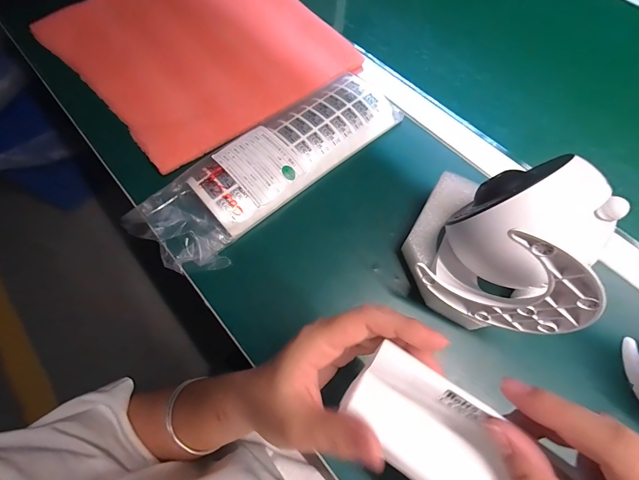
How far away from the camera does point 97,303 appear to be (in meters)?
1.60

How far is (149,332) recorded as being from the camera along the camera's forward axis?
175.4 centimetres

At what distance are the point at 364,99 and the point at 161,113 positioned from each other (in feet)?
1.00

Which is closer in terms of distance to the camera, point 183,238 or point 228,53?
point 183,238

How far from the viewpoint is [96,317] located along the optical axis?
1616 mm

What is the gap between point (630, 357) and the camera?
0.953 feet

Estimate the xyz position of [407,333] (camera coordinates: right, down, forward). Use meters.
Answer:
(0.045, 0.047, 0.155)

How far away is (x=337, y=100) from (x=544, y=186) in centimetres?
26.9

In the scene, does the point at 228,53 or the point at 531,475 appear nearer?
the point at 531,475

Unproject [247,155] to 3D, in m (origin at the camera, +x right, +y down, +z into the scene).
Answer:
(-0.086, -0.101, 0.367)

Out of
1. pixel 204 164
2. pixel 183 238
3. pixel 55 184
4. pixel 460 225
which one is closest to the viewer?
pixel 460 225

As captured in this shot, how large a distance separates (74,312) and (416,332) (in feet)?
6.29

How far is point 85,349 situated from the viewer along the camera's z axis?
64.25 inches

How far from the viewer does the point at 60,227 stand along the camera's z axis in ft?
4.26

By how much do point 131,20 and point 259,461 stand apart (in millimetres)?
646

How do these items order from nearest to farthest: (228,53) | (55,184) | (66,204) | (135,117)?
(135,117), (228,53), (55,184), (66,204)

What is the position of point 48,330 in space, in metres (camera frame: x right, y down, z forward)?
(-1.320, 0.443, 1.499)

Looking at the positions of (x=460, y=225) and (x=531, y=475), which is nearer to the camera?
(x=531, y=475)

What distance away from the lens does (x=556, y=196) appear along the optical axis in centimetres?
21.3

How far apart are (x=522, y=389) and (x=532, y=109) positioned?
41.9 cm

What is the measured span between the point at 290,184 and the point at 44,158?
1138 millimetres

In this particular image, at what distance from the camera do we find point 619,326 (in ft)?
1.00

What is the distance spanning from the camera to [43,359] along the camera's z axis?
1.52m
